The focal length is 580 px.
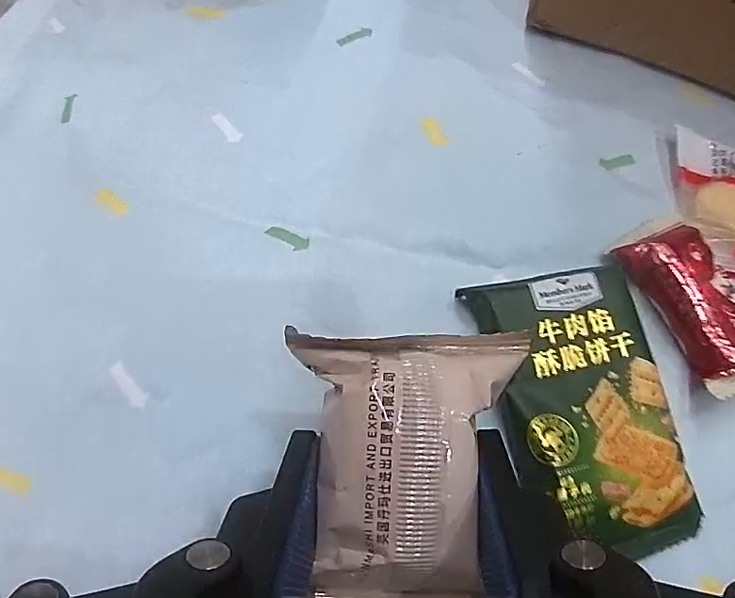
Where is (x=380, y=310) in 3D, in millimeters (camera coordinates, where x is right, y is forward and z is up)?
(4, 166, -3)

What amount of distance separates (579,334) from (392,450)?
0.074 m

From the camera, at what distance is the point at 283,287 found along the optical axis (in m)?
0.169

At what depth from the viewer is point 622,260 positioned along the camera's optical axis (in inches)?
6.51

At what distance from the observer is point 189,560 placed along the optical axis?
0.073 metres

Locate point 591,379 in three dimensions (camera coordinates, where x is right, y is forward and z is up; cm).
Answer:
(6.0, 14.7, -2.2)

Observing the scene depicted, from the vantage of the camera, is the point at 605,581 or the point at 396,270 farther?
the point at 396,270

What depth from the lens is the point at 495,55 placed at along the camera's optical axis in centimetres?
21.2

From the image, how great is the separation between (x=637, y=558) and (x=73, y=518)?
0.157 metres

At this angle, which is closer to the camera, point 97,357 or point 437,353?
point 437,353

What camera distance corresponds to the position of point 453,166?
18.8 cm

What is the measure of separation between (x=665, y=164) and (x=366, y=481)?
165 mm

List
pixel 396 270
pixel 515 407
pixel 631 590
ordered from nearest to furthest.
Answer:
pixel 631 590
pixel 515 407
pixel 396 270

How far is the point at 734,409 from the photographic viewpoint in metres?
0.153

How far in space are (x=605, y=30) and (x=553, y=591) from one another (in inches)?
8.40

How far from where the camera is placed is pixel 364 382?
11.2 cm

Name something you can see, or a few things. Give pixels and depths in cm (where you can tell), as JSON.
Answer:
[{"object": "red stick packet", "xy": [694, 311], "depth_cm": 15.1}, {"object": "pale blue tablecloth", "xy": [176, 245], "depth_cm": 17.5}, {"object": "clear cake-slice wrapper", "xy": [727, 207]}, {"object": "dark green cracker packet", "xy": [599, 405], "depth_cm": 14.4}, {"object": "beige wafer packet", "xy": [402, 461], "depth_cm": 10.2}]

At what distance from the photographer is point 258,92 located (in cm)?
20.1
